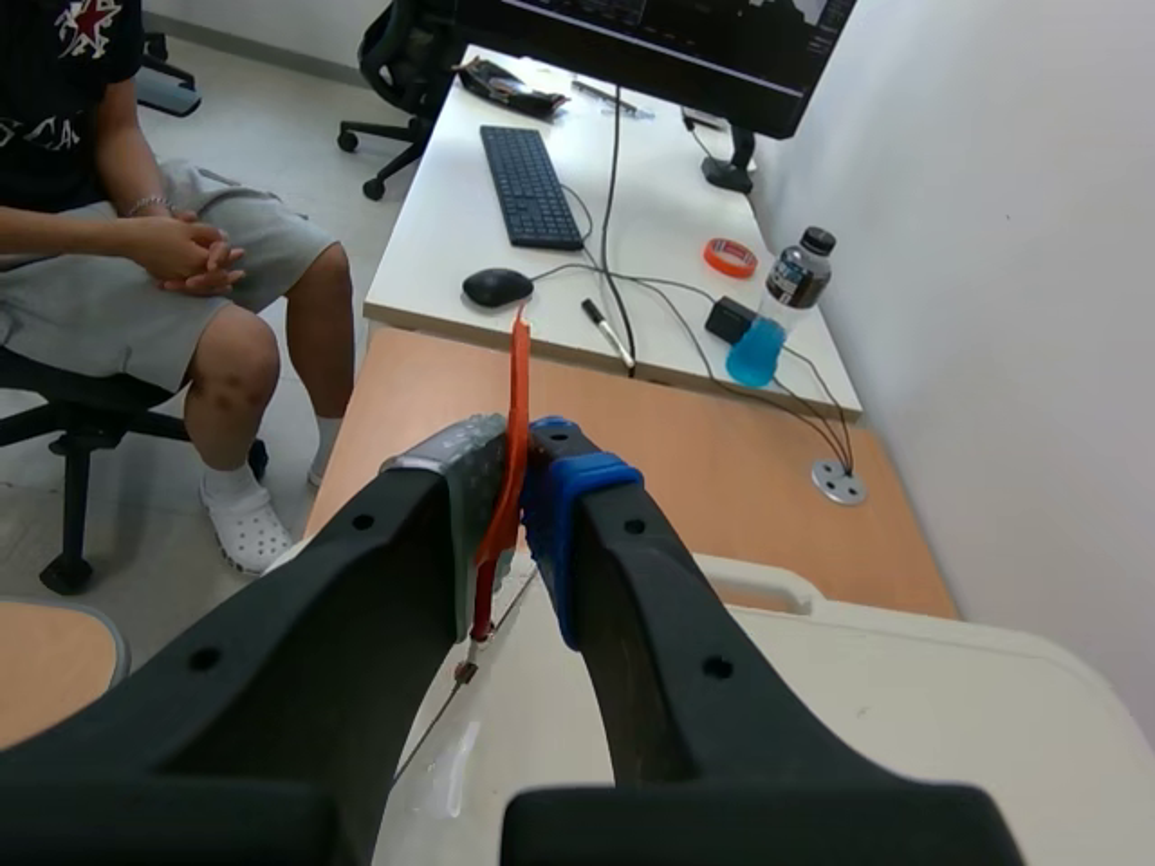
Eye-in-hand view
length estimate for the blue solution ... 9.3 centimetres
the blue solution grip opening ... 5.8 centimetres
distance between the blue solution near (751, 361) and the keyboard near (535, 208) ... 42.4 centimetres
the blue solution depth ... 94.2 centimetres
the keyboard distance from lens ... 110.1 centimetres
